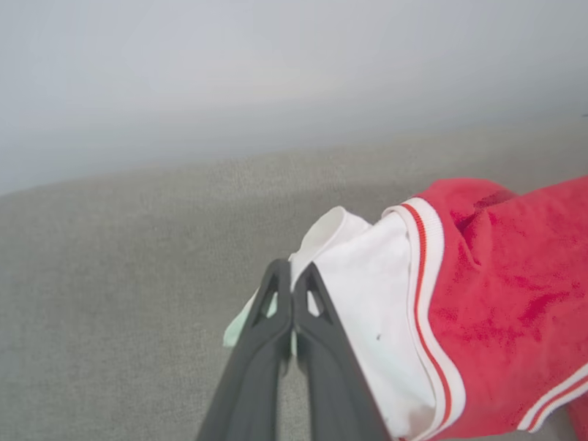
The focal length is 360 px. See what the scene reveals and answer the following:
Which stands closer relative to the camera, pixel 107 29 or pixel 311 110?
pixel 107 29

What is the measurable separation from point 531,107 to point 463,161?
0.896ft

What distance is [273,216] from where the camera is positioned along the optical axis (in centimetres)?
32.8

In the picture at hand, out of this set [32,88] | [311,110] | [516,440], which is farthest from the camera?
[311,110]

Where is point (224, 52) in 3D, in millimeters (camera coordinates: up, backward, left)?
(170, -356, 71)

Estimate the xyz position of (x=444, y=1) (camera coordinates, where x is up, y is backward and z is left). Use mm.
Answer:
(220, -345, -150)

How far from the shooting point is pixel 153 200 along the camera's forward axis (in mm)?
332

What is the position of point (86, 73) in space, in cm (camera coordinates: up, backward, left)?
(14.6, -34.8, 20.6)

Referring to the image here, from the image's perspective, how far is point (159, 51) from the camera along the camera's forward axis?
0.341 metres

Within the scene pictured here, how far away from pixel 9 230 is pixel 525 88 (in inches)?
25.25

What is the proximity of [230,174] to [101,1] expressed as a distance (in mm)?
179

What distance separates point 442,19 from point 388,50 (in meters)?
0.062

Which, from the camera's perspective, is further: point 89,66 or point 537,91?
point 537,91

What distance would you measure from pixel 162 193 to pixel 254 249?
0.341ft

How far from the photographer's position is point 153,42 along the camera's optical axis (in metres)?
0.331

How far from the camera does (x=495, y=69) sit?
1.469 ft

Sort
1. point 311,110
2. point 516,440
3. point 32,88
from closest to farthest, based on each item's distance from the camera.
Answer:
point 516,440
point 32,88
point 311,110

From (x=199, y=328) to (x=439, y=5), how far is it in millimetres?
380

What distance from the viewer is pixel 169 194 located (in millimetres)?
335

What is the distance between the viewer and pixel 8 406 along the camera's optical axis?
0.857 feet

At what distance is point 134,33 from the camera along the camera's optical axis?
12.56 inches

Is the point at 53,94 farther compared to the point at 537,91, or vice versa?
the point at 537,91

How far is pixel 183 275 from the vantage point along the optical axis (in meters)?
0.301
